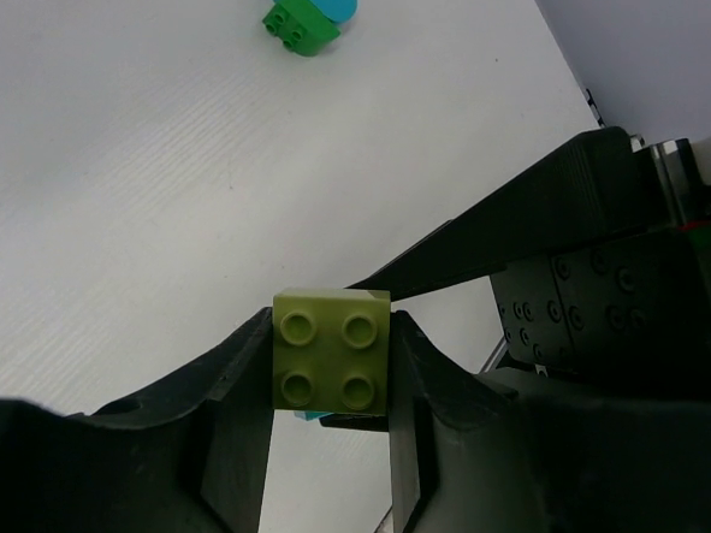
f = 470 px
Of the point at (x=218, y=234) and the point at (x=229, y=407), the one with the larger depth is the point at (x=218, y=234).
The depth of the point at (x=241, y=422) is 0.10 m.
The scene depth at the point at (x=19, y=173) is 0.26 m.
